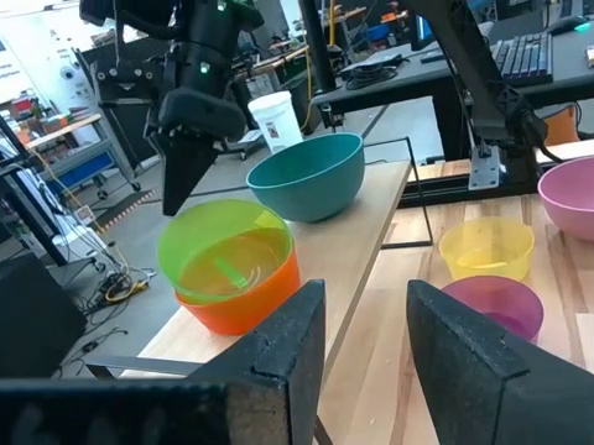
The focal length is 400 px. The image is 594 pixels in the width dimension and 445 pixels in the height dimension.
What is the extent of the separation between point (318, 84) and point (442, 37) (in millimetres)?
728

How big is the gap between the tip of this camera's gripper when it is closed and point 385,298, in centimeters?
46.5

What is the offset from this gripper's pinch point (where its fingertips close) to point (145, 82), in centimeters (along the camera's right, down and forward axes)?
(-14.7, -14.0, 24.5)

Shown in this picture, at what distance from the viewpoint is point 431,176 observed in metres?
0.806

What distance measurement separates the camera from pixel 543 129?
60.1 cm

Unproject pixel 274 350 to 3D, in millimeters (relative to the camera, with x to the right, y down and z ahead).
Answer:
(-4, 21, 67)

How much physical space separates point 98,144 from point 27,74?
1.031 metres

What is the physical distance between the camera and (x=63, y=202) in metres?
3.637

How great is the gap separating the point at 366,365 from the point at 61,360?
2.467m

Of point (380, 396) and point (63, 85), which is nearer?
point (380, 396)

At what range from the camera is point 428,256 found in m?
0.601

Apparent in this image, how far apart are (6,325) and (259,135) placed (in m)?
3.302

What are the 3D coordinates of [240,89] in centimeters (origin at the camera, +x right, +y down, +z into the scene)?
(-65.3, -157.1, 481.9)

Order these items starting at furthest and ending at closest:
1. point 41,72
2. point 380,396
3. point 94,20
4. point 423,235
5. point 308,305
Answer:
point 41,72 → point 423,235 → point 380,396 → point 94,20 → point 308,305

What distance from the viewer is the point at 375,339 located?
49.5 centimetres

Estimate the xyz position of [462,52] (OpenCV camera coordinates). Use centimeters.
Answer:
(22.4, -23.0, 52.5)

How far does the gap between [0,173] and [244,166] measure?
7.033 ft

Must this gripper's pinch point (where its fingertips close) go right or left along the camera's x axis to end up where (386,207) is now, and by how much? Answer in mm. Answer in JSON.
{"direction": "right", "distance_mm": 87}

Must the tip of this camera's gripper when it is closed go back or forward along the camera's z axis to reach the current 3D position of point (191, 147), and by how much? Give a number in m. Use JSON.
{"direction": "forward", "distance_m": 0.262}

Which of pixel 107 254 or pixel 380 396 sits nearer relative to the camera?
pixel 380 396

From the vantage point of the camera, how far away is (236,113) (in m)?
0.324

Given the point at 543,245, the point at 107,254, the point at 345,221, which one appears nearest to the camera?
the point at 345,221

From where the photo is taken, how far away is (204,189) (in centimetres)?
430.8

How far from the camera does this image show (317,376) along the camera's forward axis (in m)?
0.089

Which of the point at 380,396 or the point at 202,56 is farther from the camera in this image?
the point at 380,396

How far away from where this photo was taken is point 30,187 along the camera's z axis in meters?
3.291

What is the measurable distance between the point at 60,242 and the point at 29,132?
1.548 meters
